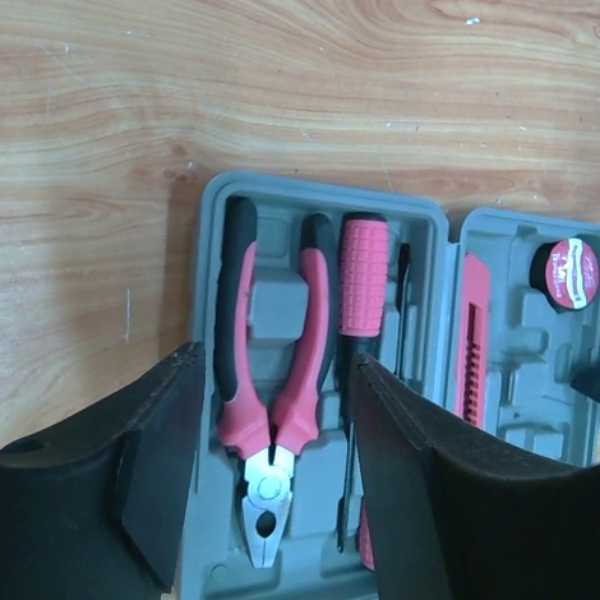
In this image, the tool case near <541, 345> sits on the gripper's right.
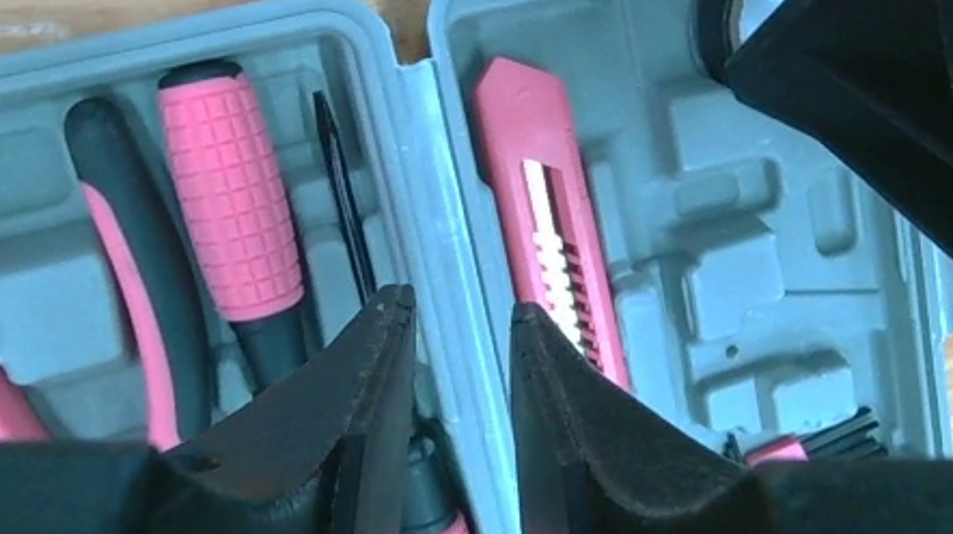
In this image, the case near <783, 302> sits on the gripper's right.
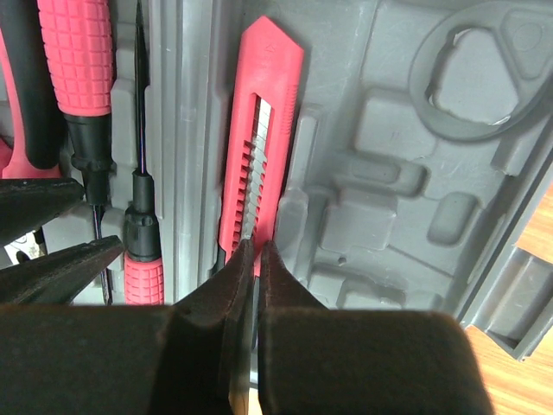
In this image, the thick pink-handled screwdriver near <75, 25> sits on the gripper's left.
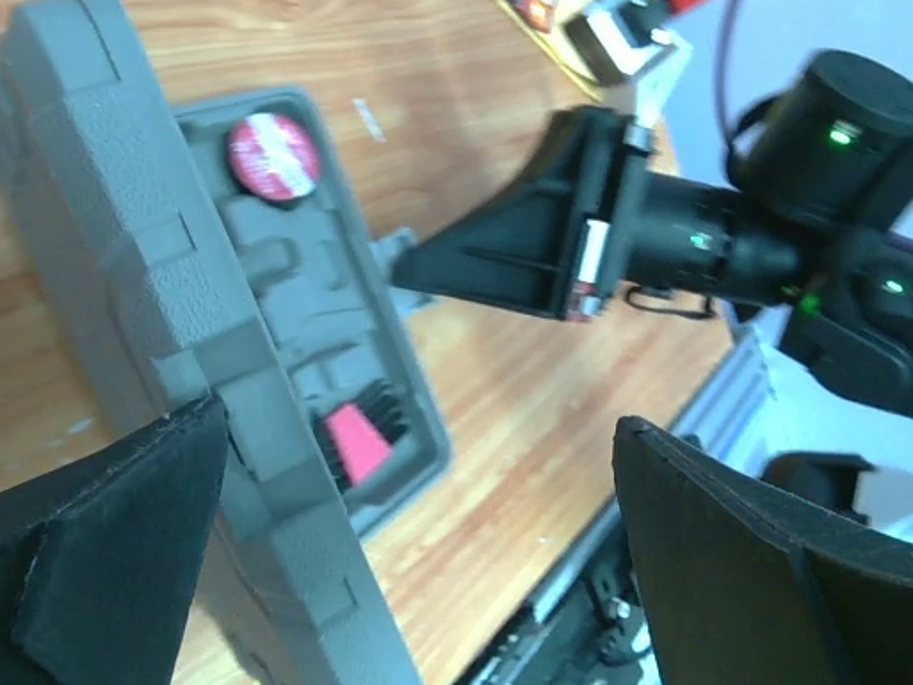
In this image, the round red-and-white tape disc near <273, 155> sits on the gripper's left.
